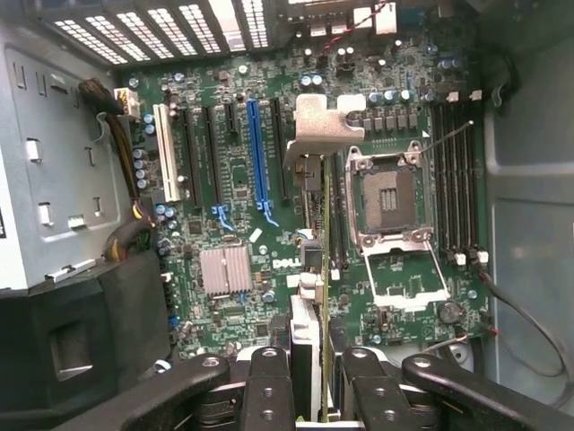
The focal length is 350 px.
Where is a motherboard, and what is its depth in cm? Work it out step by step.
Location: (216, 127)
Edges: (155, 214), (484, 171)
Span in the image = sqrt((484 - 155)^2 + (214 - 171)^2) = 332 px
True span: about 30.6 cm
Depth = focal length * true span / span in the image = 350 * 30.6 / 332 = 32.3 cm
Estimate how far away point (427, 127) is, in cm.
32.0
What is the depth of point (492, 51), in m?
0.297
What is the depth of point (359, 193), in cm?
32.6
